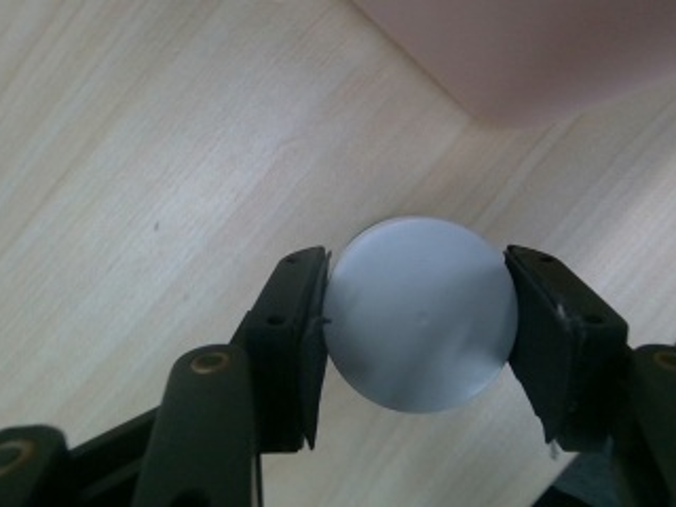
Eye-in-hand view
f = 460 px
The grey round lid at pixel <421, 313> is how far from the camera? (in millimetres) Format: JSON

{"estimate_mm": 92}

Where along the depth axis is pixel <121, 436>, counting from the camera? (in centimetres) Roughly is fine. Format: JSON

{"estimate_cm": 7}

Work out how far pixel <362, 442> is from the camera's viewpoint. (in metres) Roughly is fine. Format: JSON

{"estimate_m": 0.16}

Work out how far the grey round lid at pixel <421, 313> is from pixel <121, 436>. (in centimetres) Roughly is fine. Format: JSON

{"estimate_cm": 6}

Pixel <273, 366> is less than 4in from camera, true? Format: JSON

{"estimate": true}

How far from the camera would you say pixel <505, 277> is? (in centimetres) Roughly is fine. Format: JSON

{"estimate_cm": 9}

